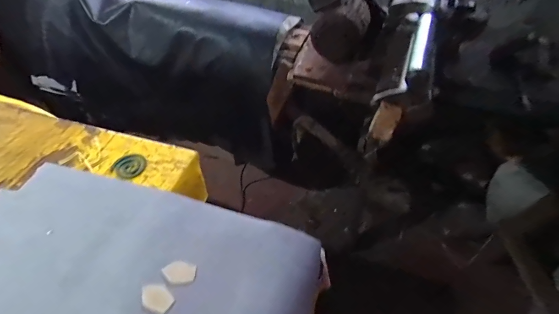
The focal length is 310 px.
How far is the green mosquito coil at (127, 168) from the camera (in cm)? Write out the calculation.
Edge pixels: (115, 174), (146, 158)
Actual size ≈ 7.9 cm
Apparent size = sqrt((146 - 115)^2 + (174 - 158)^2) = 35 px
Depth = focal length * actual size / apparent size = 310 * 7.9 / 35 = 70.0 cm
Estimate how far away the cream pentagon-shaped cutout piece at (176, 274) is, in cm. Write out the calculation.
Edge pixels: (161, 270), (196, 270)
Actual size ≈ 6.1 cm
Apparent size = 196 - 161 = 35 px
Depth = focal length * actual size / apparent size = 310 * 6.1 / 35 = 54.0 cm
